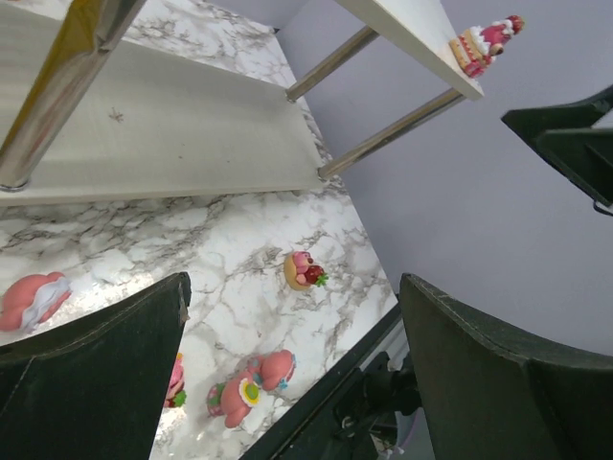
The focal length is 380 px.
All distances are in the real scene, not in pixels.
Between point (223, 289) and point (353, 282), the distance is 0.319 m.
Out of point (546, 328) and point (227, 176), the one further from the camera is point (546, 328).
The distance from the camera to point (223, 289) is 0.502 m.
